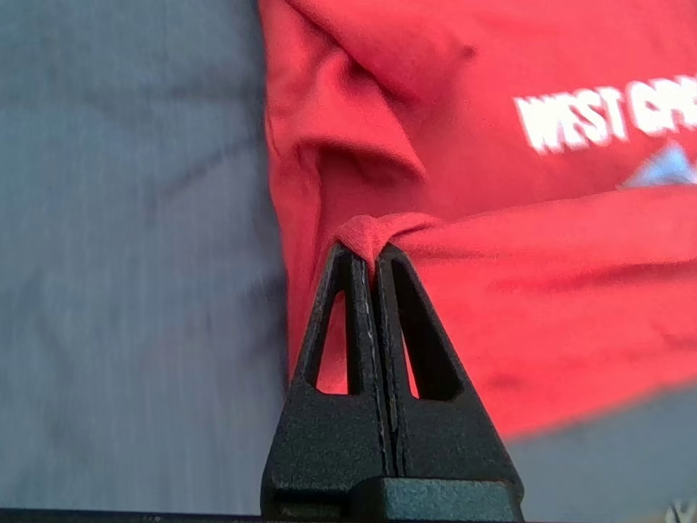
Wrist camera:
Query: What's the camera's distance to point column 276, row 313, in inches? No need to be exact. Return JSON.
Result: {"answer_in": 8}
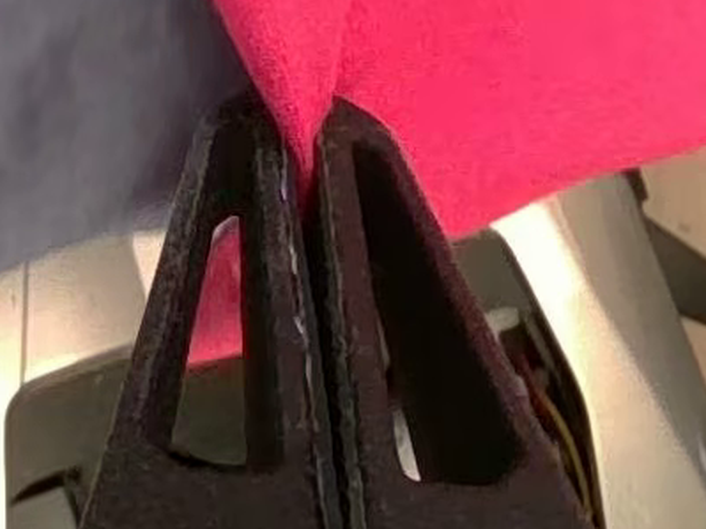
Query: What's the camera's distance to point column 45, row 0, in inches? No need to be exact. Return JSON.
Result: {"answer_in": 6}
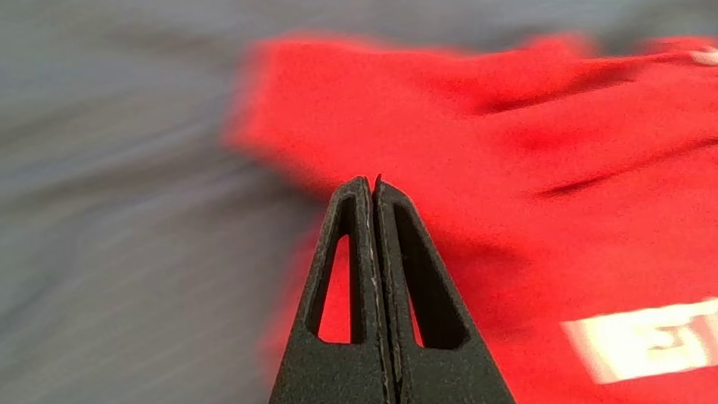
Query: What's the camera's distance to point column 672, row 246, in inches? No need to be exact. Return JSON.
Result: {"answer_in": 7}
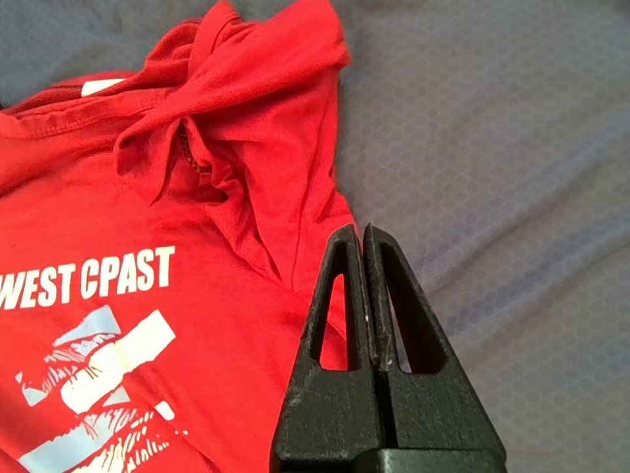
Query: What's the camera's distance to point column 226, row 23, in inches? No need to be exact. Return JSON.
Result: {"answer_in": 11}
